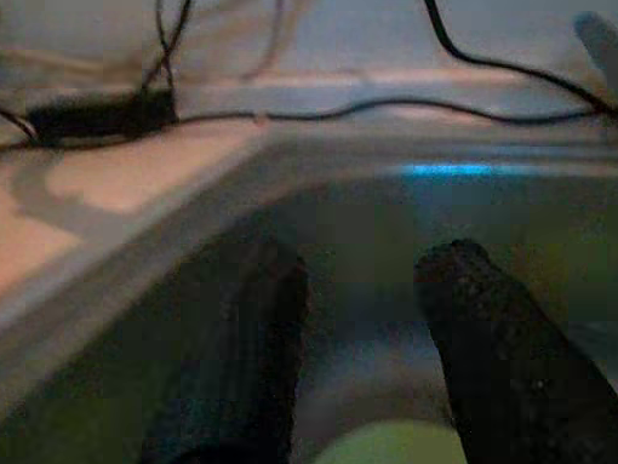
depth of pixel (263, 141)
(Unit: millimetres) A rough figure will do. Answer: 377
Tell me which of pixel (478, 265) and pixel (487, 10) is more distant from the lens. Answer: pixel (487, 10)
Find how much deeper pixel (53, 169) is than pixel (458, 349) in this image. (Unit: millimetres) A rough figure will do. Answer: 310
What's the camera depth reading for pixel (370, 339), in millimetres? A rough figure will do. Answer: 342
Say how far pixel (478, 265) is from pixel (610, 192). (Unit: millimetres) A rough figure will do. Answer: 236
